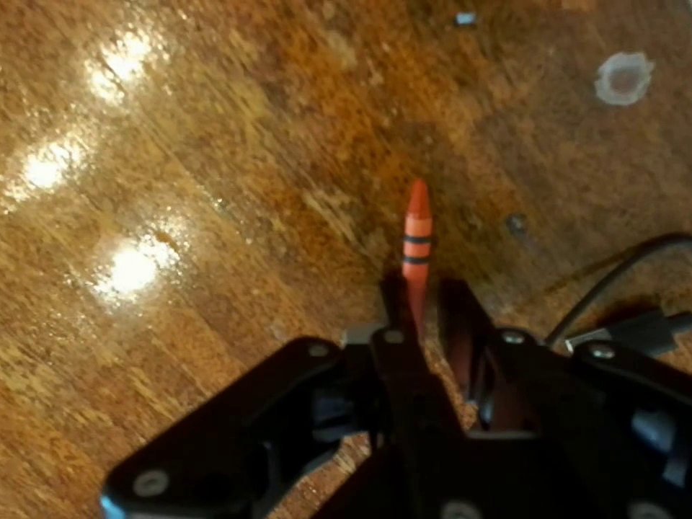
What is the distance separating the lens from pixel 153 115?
0.15 m

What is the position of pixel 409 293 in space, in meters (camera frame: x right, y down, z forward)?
(0.019, 0.010, 0.161)

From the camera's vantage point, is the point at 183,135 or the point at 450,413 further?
the point at 183,135

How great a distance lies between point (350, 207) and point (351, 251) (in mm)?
14

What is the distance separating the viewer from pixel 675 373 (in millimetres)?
117

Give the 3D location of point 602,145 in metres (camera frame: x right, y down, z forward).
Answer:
(0.074, -0.033, 0.156)

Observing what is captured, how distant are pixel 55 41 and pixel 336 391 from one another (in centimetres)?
12.0

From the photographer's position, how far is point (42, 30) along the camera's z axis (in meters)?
0.14

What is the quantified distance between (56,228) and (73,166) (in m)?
0.02

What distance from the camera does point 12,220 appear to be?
0.523 feet

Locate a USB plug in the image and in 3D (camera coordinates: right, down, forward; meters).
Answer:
[638, 334], at (0.092, 0.024, 0.171)

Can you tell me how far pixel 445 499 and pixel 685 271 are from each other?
14.0 cm

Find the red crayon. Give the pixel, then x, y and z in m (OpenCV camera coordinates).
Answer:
[418,237], at (0.021, -0.006, 0.155)

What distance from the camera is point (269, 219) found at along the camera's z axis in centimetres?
16.2

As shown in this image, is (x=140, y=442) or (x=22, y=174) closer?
(x=22, y=174)

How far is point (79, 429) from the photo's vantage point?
18.8 cm

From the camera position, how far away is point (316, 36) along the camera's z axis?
143 mm

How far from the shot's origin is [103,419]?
18.7 centimetres

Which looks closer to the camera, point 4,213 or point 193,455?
point 193,455
